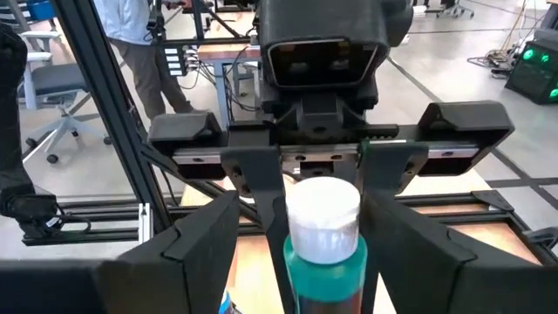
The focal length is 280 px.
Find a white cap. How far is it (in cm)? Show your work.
Location: (323, 197)
Edge pixels: (323, 177), (323, 263)
Size in pixels = 263 - 177 = 86 px
Physical size ≈ 3.2 cm
Distance from the camera = focal length × physical size / size in pixels = 280 × 3.2 / 86 = 10.4 cm
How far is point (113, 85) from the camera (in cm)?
39.5
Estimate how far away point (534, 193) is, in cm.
181.7
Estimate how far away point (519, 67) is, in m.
2.94
